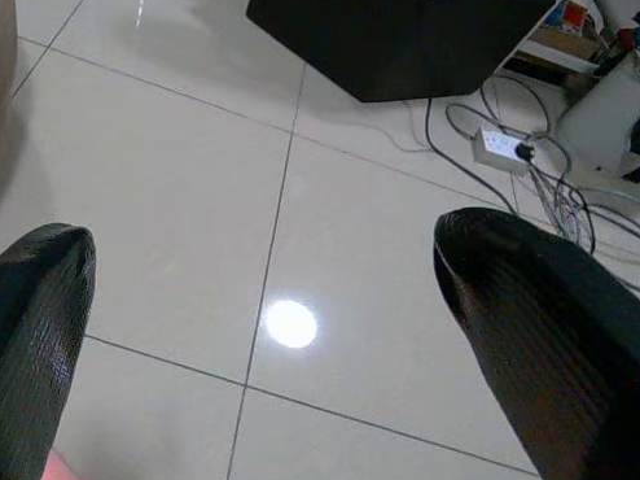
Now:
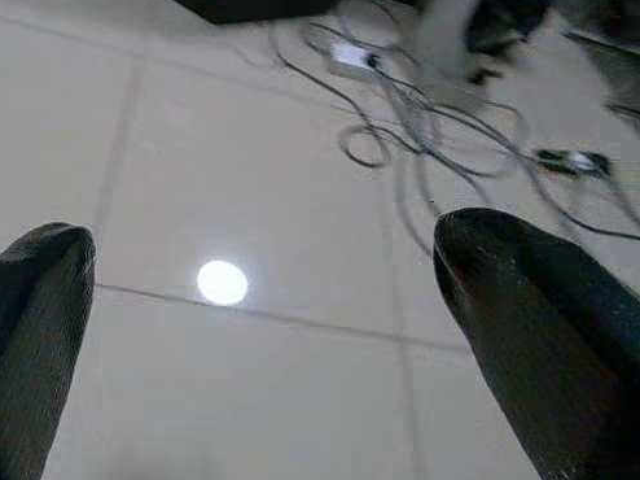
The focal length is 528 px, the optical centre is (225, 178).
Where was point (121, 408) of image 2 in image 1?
out of view
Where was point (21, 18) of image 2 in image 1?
[179, 87]
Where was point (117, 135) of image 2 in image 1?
[273, 222]
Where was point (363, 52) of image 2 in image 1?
[515, 142]
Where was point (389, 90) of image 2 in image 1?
[540, 185]
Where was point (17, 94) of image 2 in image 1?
[178, 170]
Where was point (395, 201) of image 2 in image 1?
hidden
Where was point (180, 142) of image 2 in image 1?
[334, 233]
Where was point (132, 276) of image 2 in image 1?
[292, 384]
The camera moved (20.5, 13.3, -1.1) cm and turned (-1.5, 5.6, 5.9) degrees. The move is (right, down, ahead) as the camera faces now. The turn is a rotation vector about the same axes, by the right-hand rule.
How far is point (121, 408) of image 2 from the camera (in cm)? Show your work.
In image 1: out of view, so can't triangulate
Depth: about 73.4 cm
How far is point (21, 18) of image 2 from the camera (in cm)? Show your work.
In image 1: (179, 87)
Lens distortion: small
Corrected for the turn = (179, 87) rotated by (1.5, -5.6, -5.9) degrees = (116, 79)
Disparity in x = 116 - 21 = 95 px
Pixels from centre = 116 - 225 = -109 px
Depth = (focal length * move right - pixels from centre * move ahead) / disparity = (528 * 20.5 - (-109) * (-1.1)) / 95 = (10824 - 119.9) / 95 = 10704.1 / 95 = 112.7 cm
